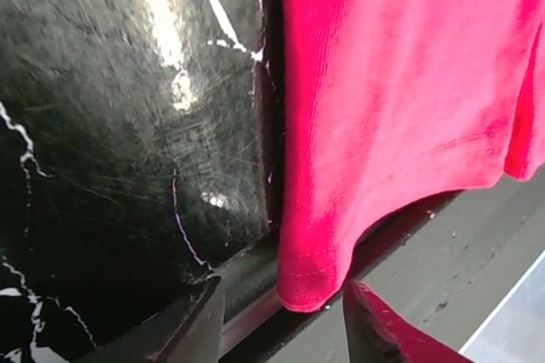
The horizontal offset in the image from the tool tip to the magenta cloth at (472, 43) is 6 cm to the right.
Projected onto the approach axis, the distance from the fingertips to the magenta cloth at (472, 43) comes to 7 cm.
